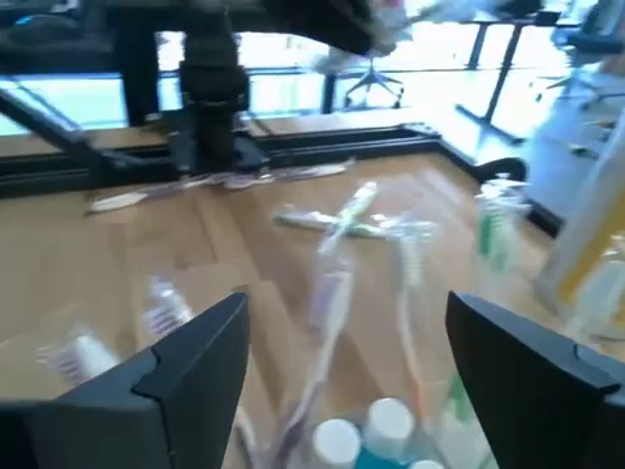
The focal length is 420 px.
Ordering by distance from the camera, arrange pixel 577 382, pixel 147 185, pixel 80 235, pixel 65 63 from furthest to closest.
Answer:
pixel 65 63 → pixel 147 185 → pixel 80 235 → pixel 577 382

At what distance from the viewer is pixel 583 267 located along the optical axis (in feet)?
1.247

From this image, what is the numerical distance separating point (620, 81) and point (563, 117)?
84.8cm

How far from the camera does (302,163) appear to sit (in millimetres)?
616

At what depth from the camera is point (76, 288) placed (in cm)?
39.2

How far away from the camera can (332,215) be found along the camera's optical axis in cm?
52.7

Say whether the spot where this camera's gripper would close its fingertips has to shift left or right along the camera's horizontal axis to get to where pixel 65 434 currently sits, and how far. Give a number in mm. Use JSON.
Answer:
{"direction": "left", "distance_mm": 34}

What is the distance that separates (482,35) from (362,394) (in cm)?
402.7

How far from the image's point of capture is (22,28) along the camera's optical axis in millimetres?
780

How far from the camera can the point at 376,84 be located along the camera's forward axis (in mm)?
3324

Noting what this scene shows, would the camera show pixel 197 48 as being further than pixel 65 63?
No

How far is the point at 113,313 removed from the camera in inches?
14.71

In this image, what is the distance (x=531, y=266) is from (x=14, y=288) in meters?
0.534

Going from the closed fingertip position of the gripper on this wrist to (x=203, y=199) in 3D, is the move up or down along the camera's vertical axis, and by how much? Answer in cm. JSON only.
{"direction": "up", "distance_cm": 6.2}

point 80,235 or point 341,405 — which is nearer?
point 341,405

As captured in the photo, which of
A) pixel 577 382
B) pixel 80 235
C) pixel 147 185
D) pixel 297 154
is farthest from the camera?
pixel 297 154

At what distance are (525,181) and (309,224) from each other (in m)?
0.350

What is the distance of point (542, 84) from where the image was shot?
364.0 centimetres

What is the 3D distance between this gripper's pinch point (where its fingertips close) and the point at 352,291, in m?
0.315

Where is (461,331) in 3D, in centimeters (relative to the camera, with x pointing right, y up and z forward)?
(3.4, -2.2, 9.6)

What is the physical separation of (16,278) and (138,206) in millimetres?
151

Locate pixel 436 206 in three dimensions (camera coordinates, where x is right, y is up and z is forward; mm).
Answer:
(168, 38, 568)

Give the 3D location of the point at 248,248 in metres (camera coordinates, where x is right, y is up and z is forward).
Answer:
(-0.070, -0.015, 0.462)

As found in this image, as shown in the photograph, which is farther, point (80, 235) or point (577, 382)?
point (80, 235)

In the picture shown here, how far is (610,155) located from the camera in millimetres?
347

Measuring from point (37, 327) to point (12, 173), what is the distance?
254 millimetres

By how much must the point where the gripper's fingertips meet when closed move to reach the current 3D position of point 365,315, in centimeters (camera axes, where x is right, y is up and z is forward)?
(3.8, -5.8, 28.7)
